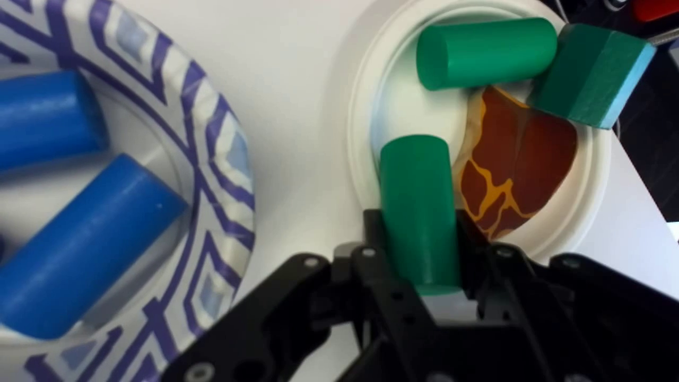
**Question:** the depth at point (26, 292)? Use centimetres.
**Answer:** Roughly 11.8 cm from the viewpoint.

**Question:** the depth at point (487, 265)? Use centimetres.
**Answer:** Roughly 12.3 cm from the viewpoint.

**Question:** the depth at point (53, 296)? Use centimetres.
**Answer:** Roughly 12.2 cm from the viewpoint.

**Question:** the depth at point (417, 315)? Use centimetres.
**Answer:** Roughly 9.0 cm from the viewpoint.

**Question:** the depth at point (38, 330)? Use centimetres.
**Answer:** Roughly 12.1 cm from the viewpoint.

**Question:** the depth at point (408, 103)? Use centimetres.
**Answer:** Roughly 19.2 cm from the viewpoint.

